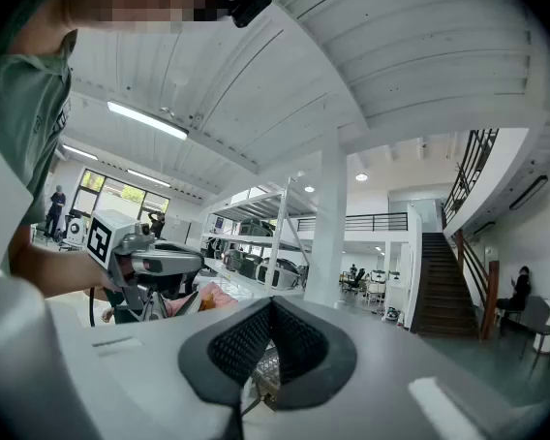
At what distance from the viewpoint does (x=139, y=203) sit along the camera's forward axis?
4.167m

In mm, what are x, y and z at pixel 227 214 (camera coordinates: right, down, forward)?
(-815, -95, 2435)

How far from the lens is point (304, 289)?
1445 mm

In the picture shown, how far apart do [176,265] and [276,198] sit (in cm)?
132.0

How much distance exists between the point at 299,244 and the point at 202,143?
2.129 metres

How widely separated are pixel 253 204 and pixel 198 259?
1.556m

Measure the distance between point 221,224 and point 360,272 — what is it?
5.786m

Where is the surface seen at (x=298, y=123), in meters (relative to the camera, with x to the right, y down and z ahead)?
(0.298, -1.221, 1.677)

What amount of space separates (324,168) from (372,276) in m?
5.113

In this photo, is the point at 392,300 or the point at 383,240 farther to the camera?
the point at 383,240

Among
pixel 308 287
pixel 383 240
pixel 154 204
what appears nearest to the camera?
pixel 308 287

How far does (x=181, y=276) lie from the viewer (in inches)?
8.53

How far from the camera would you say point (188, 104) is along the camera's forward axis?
4.905ft

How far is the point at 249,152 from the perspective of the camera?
2.440 meters

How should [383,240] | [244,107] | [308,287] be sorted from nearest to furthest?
[308,287] → [244,107] → [383,240]

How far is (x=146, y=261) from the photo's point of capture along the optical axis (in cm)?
16.8

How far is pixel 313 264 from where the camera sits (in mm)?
1328

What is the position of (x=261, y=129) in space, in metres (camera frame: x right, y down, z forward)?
(-0.180, -1.261, 1.876)

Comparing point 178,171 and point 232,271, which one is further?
point 178,171

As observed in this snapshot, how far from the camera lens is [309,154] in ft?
6.085

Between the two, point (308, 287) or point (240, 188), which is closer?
point (308, 287)

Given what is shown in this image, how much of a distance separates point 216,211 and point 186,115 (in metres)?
1.564

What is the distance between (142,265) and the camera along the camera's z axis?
0.543 feet
